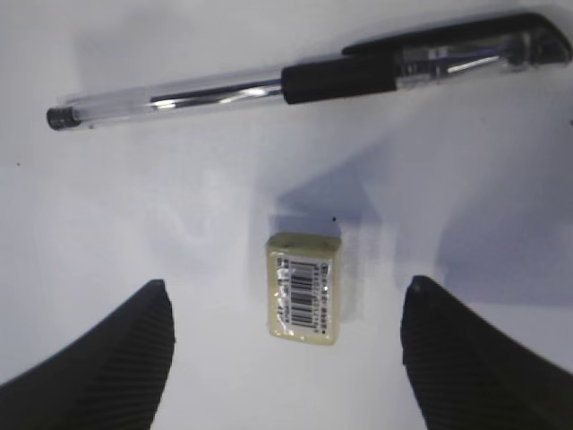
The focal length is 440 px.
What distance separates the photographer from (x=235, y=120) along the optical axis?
0.445ft

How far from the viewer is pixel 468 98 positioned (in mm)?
115

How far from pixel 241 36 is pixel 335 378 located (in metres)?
0.118

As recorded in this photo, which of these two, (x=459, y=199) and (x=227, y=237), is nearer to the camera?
(x=459, y=199)

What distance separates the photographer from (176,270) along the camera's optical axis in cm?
16.0

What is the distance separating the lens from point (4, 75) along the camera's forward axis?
0.156 metres

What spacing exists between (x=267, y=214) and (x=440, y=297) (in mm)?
61

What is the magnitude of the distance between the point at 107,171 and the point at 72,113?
0.073 ft

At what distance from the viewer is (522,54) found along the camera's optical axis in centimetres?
10.2

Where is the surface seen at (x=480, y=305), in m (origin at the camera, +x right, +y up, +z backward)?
(0.057, -0.032, -0.132)

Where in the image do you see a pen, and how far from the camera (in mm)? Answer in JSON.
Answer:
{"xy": [304, 80], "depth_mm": 117}

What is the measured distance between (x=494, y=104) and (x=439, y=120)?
0.045 ft

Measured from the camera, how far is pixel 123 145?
15.0cm

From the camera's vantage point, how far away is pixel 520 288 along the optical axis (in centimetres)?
12.6

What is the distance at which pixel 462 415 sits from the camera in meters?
0.084

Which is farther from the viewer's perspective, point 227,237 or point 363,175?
point 227,237

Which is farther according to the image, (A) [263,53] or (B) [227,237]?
(B) [227,237]

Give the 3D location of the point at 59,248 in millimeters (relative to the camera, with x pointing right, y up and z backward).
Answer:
(-90, -20, -174)
